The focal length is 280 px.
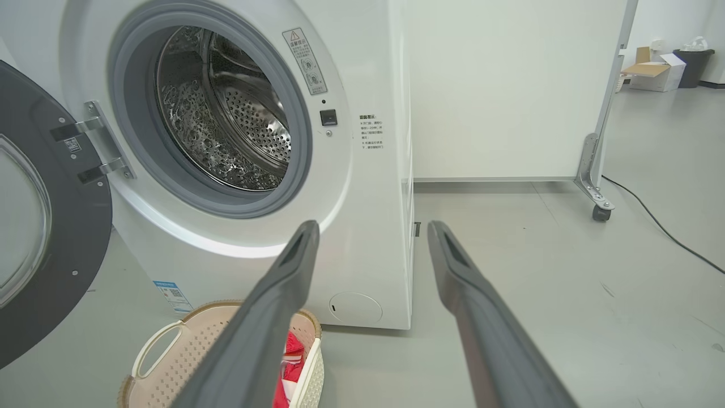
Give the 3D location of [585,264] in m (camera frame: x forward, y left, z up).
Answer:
(0.685, -0.558, -0.102)

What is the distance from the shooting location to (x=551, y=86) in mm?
764

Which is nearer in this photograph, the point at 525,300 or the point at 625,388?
the point at 625,388

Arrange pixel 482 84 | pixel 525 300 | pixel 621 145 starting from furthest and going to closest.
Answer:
pixel 621 145 > pixel 482 84 > pixel 525 300

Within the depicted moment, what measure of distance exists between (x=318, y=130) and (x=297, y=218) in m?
0.153

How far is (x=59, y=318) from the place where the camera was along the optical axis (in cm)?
38.7

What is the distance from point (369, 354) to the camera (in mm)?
553

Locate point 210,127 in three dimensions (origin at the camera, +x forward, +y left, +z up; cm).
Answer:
(72.1, 40.0, 25.4)

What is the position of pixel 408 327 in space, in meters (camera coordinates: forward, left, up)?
(0.559, -0.090, -0.207)

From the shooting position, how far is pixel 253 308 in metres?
0.070

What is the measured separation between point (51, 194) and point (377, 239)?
47.2 cm

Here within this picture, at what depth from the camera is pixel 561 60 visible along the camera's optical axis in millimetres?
725

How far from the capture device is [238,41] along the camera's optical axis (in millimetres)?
332

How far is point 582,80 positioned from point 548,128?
0.145 m

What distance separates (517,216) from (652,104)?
69.73 inches

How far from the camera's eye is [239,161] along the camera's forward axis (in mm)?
754

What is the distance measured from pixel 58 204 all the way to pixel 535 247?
3.260 feet

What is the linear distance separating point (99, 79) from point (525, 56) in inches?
36.40

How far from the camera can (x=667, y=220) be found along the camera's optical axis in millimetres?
784

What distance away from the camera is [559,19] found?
67.2 cm

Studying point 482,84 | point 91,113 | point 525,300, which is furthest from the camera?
point 482,84

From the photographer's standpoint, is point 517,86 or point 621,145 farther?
point 621,145
